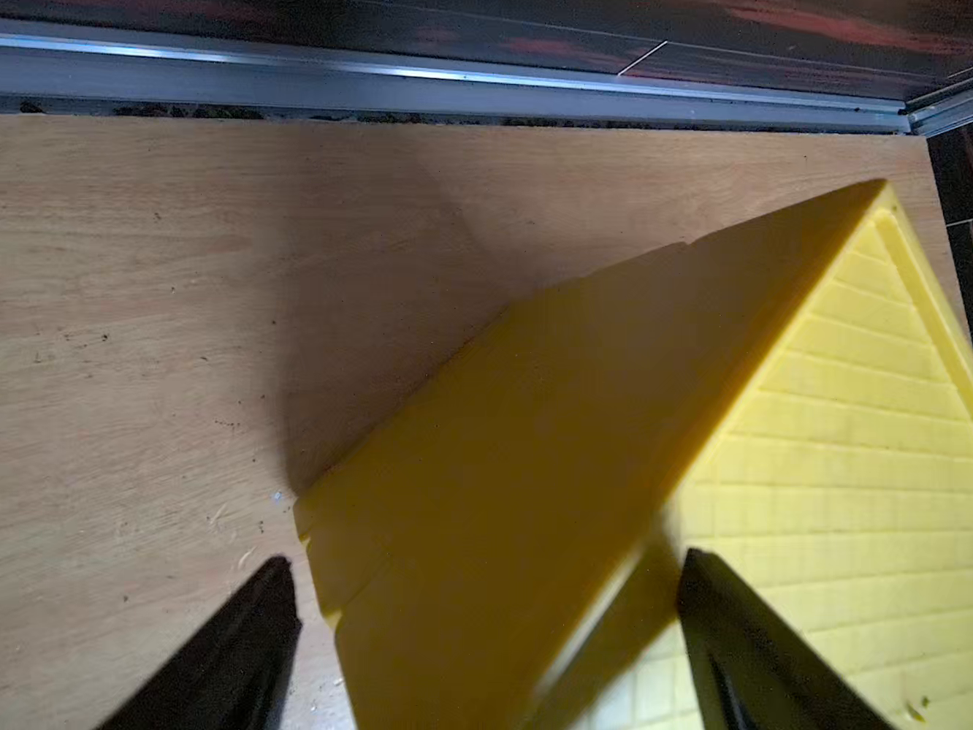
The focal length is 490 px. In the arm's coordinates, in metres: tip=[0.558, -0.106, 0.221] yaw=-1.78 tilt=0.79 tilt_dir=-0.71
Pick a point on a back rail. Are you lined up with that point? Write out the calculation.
Back rail: at (294, 77)
Where the gripper would land if lowered vertically: (319, 466)
Offset right in the image ≈ -0.029 m
Offset up in the image ≈ 0.225 m
Image right, in the arm's axes = (cos(yaw), sin(yaw)) = (cos(-1.78), sin(-1.78)) = (-0.208, -0.978)
Image up, in the arm's axes = (-sin(yaw), cos(yaw)) = (0.978, -0.208)
Move = offset right × image right + offset up × image up = -0.029 × (-0.208, -0.978) + 0.225 × (0.978, -0.208) = (0.226, -0.018) m
Target = tip + move = (0.558, -0.106) + (0.226, -0.018) = (0.784, -0.124) m
Distance to move = √(0.226² + (-0.018)²) = 0.227 m
Lined up (within 0.02 m)? 0.227 ≥ 0.02, so no
